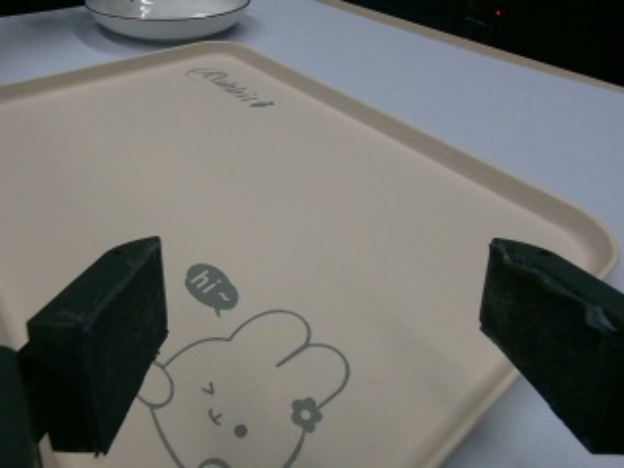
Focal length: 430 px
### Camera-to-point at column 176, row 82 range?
36.2 cm

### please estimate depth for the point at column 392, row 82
38.9 cm

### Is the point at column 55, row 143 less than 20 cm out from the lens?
No

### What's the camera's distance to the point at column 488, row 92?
38.3 cm

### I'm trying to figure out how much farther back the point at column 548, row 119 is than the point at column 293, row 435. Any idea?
20.3 cm

